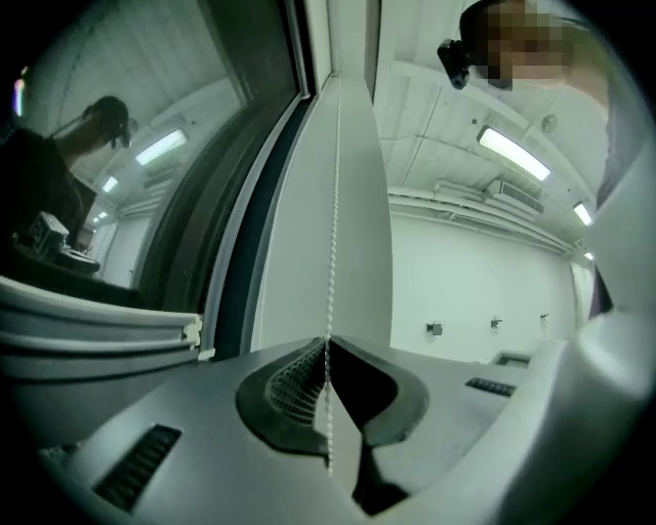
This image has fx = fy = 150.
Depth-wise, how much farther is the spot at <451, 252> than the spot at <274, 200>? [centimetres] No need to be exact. 177cm.
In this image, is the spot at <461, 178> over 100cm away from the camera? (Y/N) Y.
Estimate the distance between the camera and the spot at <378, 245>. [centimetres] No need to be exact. 27cm.
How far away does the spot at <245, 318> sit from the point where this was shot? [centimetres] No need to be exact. 22cm.
